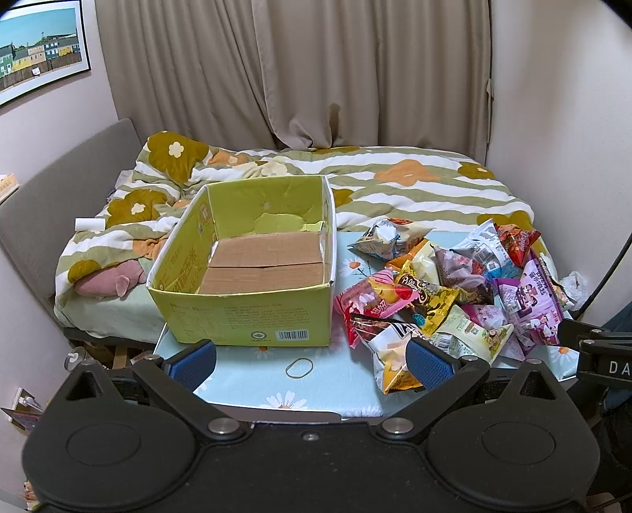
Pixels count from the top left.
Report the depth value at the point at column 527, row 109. about 90.2 centimeters
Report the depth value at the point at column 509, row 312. about 33.1 centimeters
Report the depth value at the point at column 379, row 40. about 113.6 centimeters
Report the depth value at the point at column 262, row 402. about 35.4 centimeters
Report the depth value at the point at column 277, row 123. about 134.9 centimeters
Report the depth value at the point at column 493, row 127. about 124.5 centimeters
